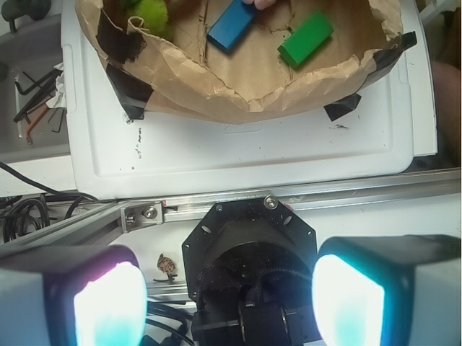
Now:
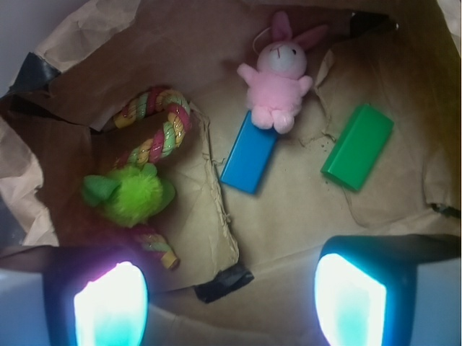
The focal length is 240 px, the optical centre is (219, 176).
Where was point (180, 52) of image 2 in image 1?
out of view
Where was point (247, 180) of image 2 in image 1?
[226, 38]
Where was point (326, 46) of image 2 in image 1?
out of view
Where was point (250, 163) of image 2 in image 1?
[232, 27]
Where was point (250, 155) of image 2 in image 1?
[233, 21]
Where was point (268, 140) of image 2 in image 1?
[248, 15]
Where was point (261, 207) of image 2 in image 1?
[231, 66]
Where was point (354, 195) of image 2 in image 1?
[295, 73]
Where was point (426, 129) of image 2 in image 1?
[354, 41]
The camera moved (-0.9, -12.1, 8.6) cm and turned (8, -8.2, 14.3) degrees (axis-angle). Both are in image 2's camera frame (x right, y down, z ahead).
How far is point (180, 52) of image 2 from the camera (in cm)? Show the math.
Match in image 1: out of view, so can't triangulate
Depth ≈ 18.3 cm
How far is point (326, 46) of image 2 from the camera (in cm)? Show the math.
Match in image 1: out of view, so can't triangulate
Depth ≈ 19.4 cm
